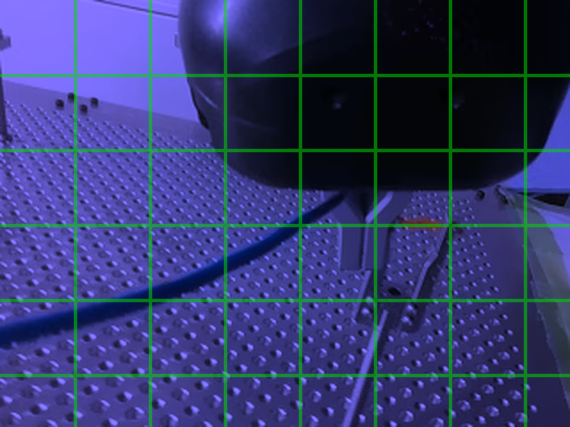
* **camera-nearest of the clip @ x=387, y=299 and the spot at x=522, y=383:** The clip @ x=387, y=299
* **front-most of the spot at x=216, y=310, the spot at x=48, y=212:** The spot at x=216, y=310
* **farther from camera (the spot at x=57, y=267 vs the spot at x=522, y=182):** The spot at x=522, y=182
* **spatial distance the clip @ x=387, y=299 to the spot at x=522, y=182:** 53.4 centimeters
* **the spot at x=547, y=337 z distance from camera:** 42.9 centimeters
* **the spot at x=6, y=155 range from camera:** 55.6 centimeters
